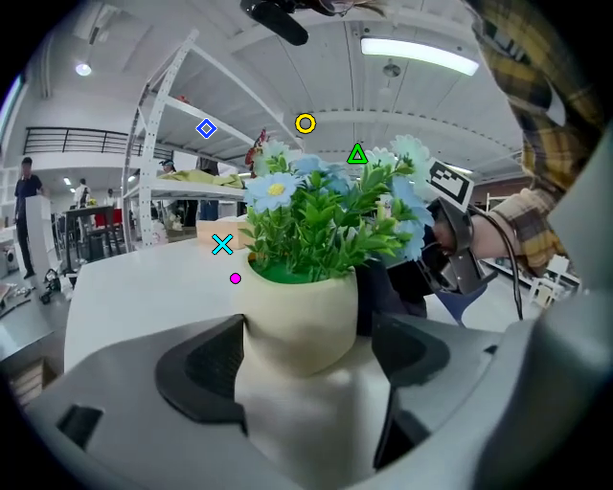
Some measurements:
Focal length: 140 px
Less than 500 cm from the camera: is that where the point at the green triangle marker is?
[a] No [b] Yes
b
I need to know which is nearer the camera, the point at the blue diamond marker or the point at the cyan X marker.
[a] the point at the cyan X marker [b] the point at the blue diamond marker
a
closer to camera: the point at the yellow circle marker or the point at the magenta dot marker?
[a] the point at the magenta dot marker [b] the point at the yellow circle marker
a
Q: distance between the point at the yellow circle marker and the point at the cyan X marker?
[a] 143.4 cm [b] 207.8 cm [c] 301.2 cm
c
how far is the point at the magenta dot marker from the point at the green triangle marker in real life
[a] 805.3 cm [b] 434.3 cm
b
